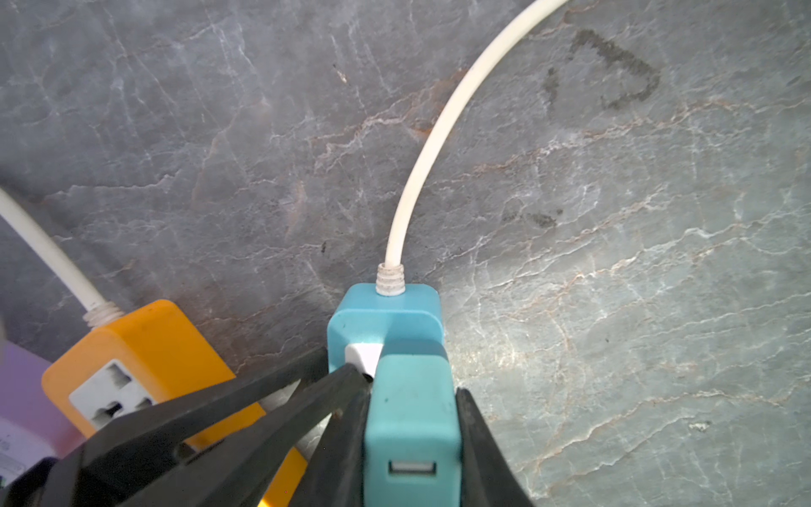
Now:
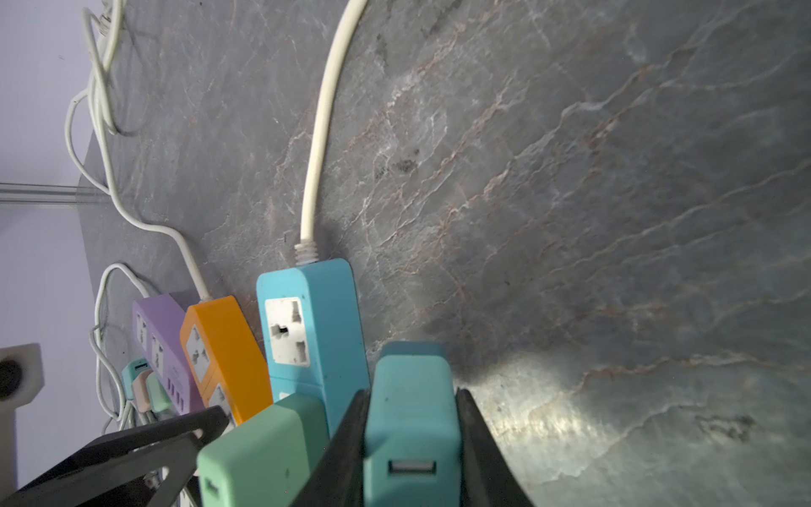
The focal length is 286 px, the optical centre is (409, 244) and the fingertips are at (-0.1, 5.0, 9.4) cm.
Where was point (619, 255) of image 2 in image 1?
[684, 332]
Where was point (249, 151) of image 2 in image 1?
[260, 94]
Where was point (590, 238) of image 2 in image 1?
[672, 319]
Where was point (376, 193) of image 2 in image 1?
[498, 235]
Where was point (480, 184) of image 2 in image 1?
[610, 261]
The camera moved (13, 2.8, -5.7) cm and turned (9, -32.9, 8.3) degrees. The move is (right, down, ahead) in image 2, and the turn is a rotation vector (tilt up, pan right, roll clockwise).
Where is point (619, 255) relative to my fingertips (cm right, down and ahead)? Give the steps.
Match in image 1: (684, 332)
Lens distortion: small
Corrected for the turn = (684, 332) rotated by (-9, 32.9, -8.3) degrees = (1907, 500)
Disparity in x = 1907 − 619 = 1288 px
Pixels from centre = 1907 − 409 = 1498 px
Depth = (focal length × move right − pixels from centre × move ahead) / disparity = (286 × 13 − 1498 × (-5.7)) / 1288 = (3718 − (-8538.6)) / 1288 = 12256.6 / 1288 = 9.5 cm
Right of the camera = (x − centre x) × depth / focal length = (619 − 409) × 9.5 / 286 = 7.0 cm
Down from the camera = (y − centre y) × depth / focal length = (255 − 244) × 9.5 / 286 = 0.4 cm
Offset = (right, down, depth) − fingertips = (7.0, 0.4, 9.5) − (-0.1, 5.0, 9.4) = (7.1, -4.6, 0.1) cm
Between the fingers? no
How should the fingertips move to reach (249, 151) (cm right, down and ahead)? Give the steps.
Match in image 1: (260, 94)
Lens distortion: small
Corrected for the turn = (260, 94) rotated by (-9, 32.9, -8.3) degrees = (425, 170)
Disparity in x = 425 − 249 = 176 px
Pixels from centre = 425 − 409 = 16 px
Depth = (focal length × move right − pixels from centre × move ahead) / disparity = (286 × 13 − 16 × (-5.7)) / 176 = (3718 − (-91.2)) / 176 = 3809.2 / 176 = 21.6 cm
Right of the camera ≈ -12.1 cm
Down from the camera ≈ -6.6 cm
Offset = (right, down, depth) − fingertips = (-12.1, -6.6, 21.6) − (-0.1, 5.0, 9.4) = (-12.0, -11.6, 12.2) cm
Between the fingers? no
